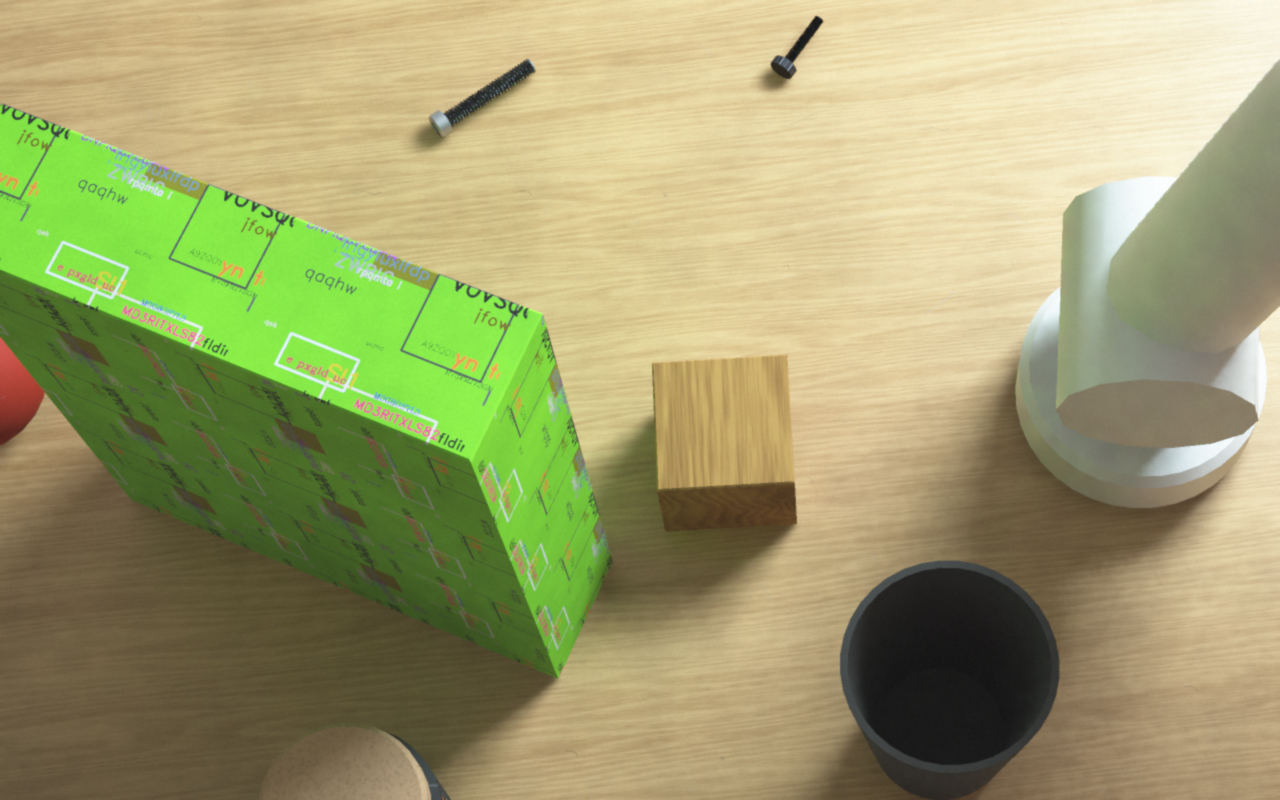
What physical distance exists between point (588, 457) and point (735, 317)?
0.303ft

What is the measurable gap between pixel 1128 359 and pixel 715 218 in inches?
9.67

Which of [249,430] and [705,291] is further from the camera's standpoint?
[705,291]

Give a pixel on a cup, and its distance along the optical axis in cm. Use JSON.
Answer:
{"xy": [948, 675], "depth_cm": 113.2}

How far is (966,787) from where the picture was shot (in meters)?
1.075

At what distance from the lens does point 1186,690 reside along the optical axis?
1127 millimetres

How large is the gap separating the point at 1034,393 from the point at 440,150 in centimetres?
30.0

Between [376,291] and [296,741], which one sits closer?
[376,291]

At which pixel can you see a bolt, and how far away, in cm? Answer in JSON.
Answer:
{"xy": [787, 61], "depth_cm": 122.9}

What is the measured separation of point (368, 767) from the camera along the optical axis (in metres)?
1.038

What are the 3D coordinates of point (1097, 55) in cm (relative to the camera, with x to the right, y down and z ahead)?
(21.1, -15.9, 123.2)

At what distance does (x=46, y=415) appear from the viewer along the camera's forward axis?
1207 millimetres

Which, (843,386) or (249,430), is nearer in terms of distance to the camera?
(249,430)

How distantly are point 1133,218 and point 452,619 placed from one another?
0.327 m

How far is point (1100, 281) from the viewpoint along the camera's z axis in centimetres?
105.8

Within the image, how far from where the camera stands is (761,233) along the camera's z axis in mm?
1213

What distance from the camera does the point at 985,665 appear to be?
111.1 centimetres

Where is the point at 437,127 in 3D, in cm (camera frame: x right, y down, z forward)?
(-9.3, -12.5, 123.1)

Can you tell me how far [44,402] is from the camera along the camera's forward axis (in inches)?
47.61
